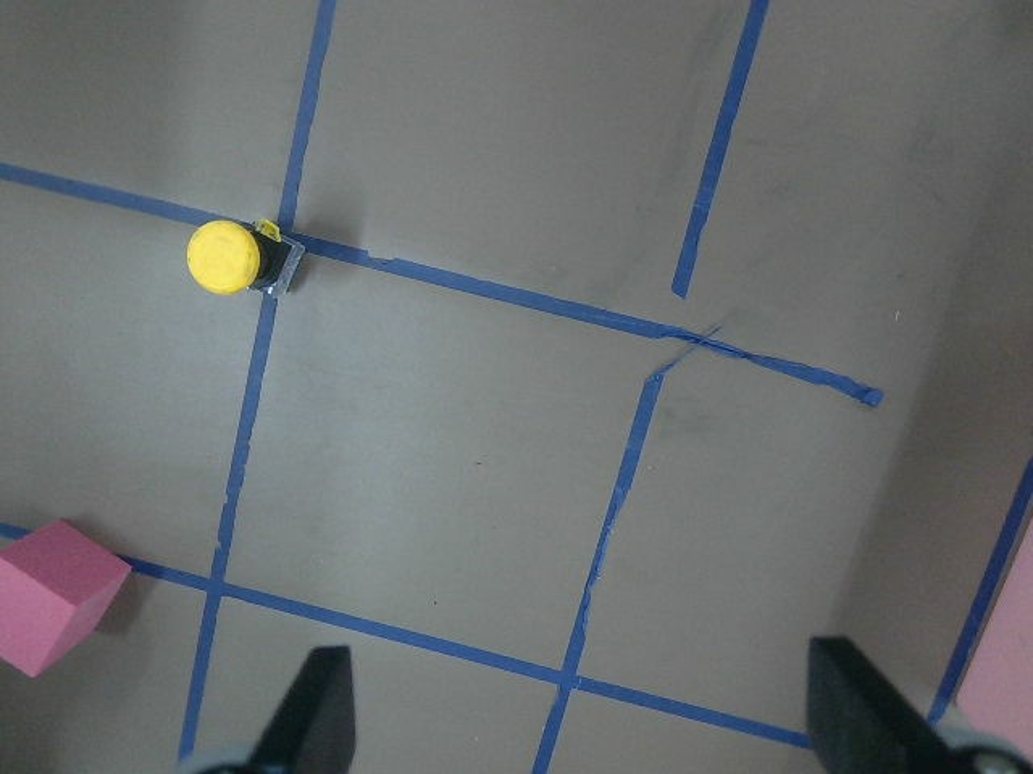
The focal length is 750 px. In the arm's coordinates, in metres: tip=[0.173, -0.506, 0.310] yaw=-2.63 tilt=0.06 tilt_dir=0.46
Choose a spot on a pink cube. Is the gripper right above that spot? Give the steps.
Pink cube: pixel (58, 579)
Spot straight below the gripper: (571, 430)
Error right in the picture ≈ -0.317 m
Error up in the picture ≈ -0.082 m
Picture right, in the arm's axes = (cos(yaw), sin(yaw)) = (cos(-2.63), sin(-2.63)) = (-0.872, -0.490)
Picture up, in the arm's axes = (-sin(yaw), cos(yaw)) = (0.490, -0.872)
Move = error right * picture right + error up * picture up = -0.317 * (-0.872, -0.490) + (-0.082) * (0.490, -0.872) = (0.236, 0.227) m
Goal = tip + move = (0.173, -0.506) + (0.236, 0.227) = (0.409, -0.279) m
Distance to move = sqrt(0.236^2 + 0.227^2) = 0.327 m
Lined up (within 0.02 m)? 0.327 >= 0.02, so no
